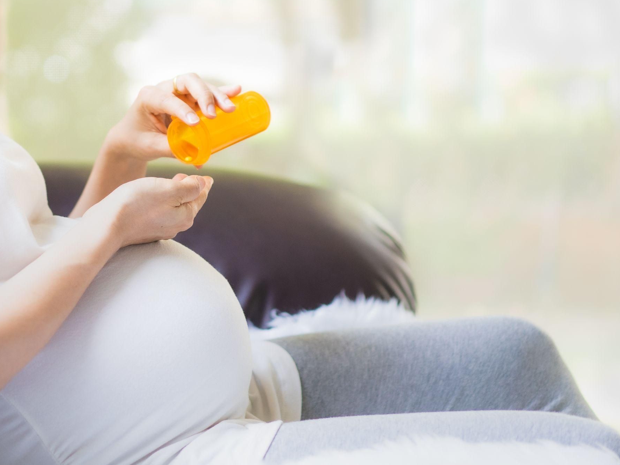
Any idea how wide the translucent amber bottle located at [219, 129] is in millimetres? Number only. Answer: 45
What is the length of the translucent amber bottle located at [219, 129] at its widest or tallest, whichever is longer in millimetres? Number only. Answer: 105
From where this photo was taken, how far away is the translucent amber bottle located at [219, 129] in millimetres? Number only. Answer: 911
